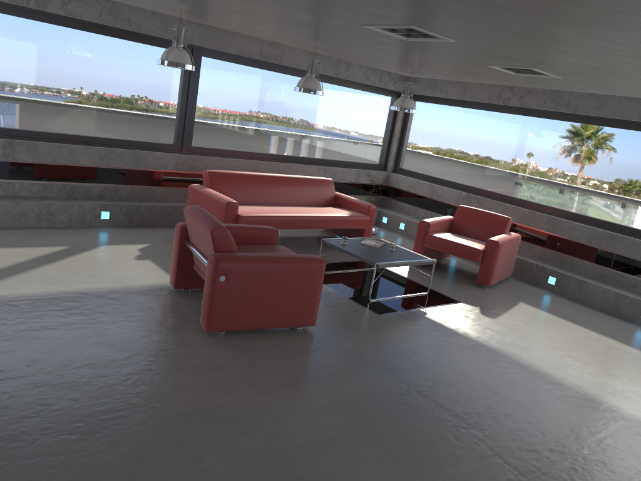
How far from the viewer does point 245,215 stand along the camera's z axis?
6821 millimetres

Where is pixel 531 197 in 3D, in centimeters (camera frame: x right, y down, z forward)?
(327, -67, 862)

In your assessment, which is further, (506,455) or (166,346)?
(166,346)

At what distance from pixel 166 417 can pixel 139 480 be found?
0.57m

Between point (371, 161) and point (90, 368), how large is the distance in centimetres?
757

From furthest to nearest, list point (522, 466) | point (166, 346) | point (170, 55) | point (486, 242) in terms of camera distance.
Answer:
point (486, 242), point (170, 55), point (166, 346), point (522, 466)

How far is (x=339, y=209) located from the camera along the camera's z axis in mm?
8373

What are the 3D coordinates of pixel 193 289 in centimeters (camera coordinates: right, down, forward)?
(-126, 48, 547)

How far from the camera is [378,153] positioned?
10.5 metres

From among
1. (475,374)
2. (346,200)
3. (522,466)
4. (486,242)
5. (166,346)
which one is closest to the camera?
(522,466)

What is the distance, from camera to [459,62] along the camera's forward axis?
5.90 meters

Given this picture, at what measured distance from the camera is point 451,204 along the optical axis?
9.54 meters

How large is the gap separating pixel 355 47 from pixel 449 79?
2395 mm

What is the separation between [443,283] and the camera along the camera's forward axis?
23.8ft

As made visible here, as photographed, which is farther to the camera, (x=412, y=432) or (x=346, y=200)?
(x=346, y=200)

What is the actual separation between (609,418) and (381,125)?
23.3ft

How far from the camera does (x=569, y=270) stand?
7893 mm

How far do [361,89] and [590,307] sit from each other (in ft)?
16.8

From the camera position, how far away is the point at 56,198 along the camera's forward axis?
6909 millimetres

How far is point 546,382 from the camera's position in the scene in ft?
15.6

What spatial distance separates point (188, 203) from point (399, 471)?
5.08 meters

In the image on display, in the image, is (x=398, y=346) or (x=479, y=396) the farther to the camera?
(x=398, y=346)

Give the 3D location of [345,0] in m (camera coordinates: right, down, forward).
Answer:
(0.17, -1.59, 3.68)
